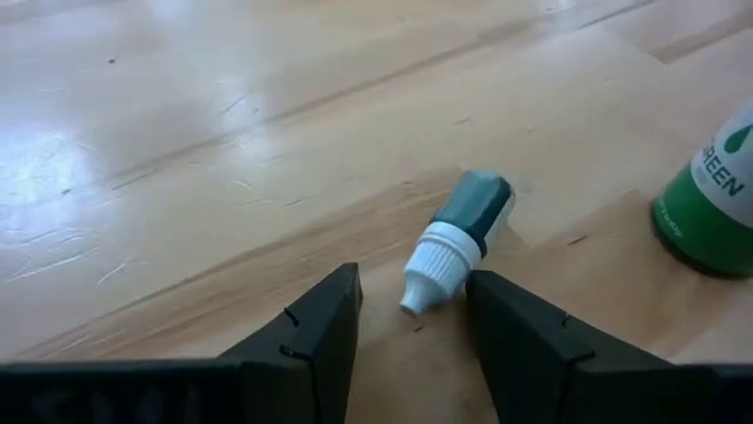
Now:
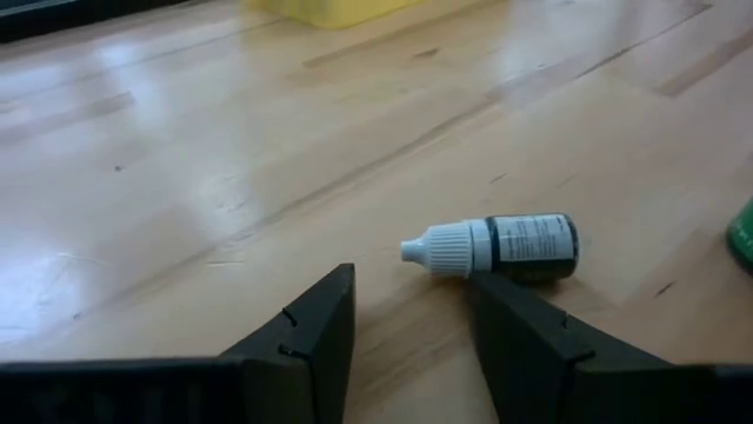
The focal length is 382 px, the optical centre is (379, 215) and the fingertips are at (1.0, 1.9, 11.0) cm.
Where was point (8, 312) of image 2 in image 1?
[5, 181]
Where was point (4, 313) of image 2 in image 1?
[2, 182]
